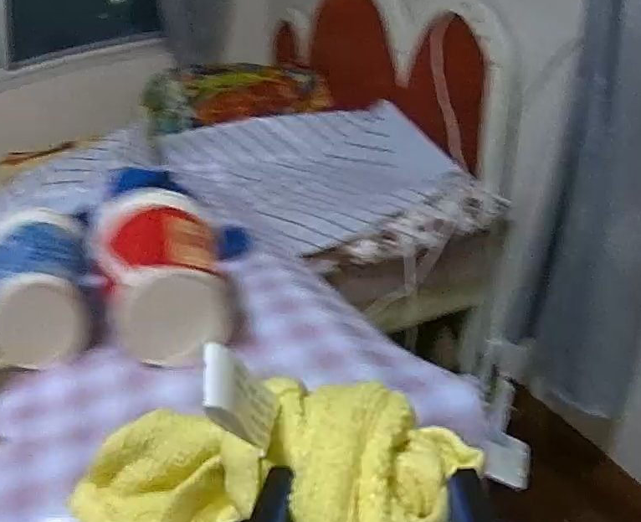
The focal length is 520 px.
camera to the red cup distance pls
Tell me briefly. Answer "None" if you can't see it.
The camera is separated from the red cup by 221 mm.
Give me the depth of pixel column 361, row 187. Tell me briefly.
Pixel column 361, row 187 lies at roughly 1237 mm from the camera.
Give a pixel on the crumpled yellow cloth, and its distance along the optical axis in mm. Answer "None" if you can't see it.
column 358, row 494, 102 mm
